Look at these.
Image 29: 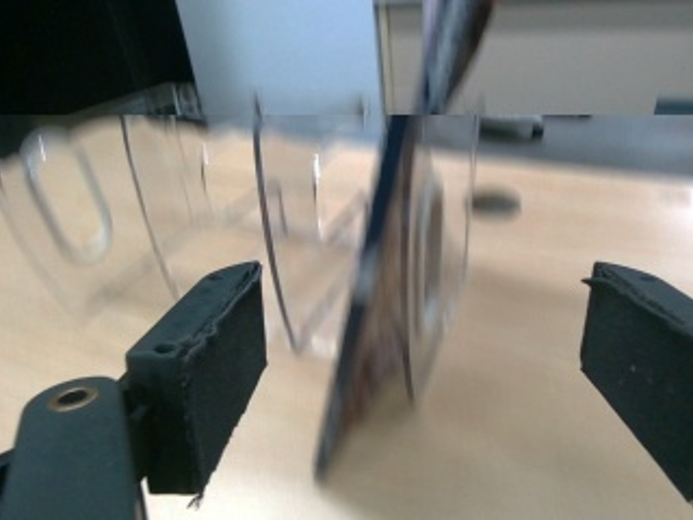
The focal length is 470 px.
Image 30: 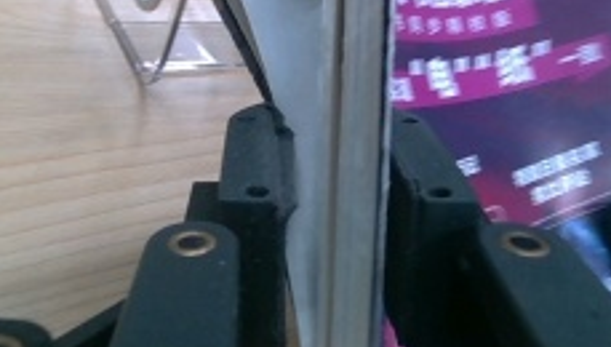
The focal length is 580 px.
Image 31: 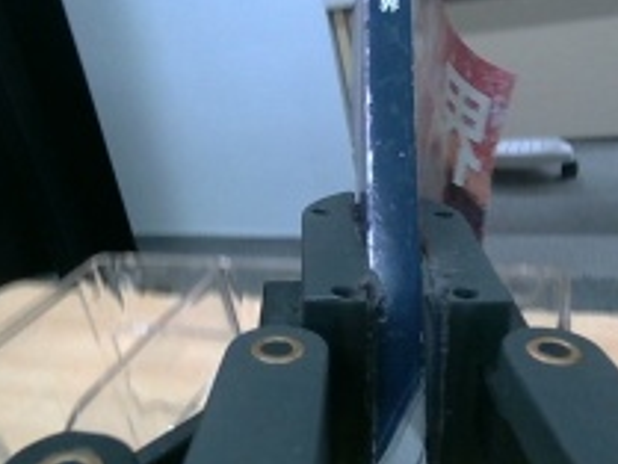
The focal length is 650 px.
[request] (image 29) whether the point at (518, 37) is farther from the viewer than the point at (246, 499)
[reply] Yes
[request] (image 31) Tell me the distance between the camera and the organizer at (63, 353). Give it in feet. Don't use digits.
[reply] One foot
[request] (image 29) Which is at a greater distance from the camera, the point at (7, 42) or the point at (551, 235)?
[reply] The point at (7, 42)
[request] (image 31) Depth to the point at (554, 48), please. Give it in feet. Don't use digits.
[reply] Four feet
